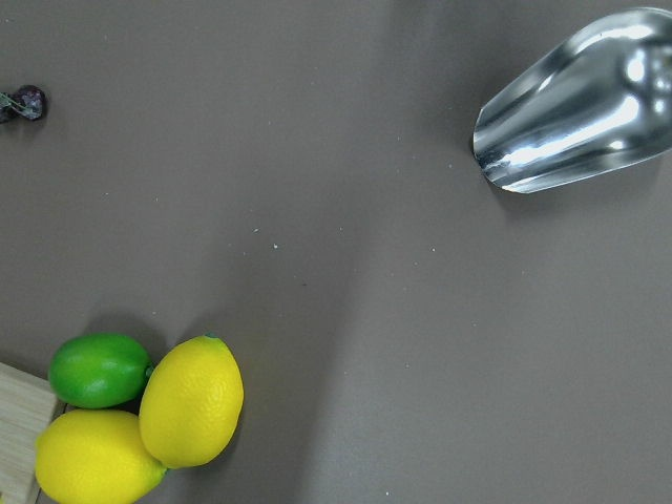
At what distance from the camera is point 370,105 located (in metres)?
0.36

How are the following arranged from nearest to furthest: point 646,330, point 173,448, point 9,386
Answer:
1. point 173,448
2. point 646,330
3. point 9,386

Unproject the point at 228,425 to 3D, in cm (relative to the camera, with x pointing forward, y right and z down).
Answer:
(32.8, -7.4, 11.8)

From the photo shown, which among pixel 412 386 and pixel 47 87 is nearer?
pixel 412 386

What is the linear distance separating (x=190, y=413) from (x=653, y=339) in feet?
1.06

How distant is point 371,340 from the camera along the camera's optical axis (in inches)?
14.20

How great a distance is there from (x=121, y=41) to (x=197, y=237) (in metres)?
0.17

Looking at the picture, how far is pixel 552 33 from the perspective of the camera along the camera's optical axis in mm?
354

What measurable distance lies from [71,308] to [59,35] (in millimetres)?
220

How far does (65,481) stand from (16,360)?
0.12 meters

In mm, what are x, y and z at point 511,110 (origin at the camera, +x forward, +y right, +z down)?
(338, 121, -97)

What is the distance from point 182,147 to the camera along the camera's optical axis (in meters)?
0.38

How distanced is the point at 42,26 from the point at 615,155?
44.7 centimetres

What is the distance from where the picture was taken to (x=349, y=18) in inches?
14.50

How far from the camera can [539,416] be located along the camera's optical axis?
0.35 m

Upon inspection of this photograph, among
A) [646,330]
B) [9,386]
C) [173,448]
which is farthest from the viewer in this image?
[9,386]

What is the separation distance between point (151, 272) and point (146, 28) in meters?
0.19

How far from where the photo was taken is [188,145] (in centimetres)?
37.8

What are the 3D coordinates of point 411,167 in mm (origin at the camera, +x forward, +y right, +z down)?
(361, 55, -62)

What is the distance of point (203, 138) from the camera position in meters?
0.38

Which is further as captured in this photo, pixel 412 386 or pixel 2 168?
pixel 2 168

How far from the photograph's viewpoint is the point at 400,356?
1.176ft

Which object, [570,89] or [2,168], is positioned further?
[2,168]
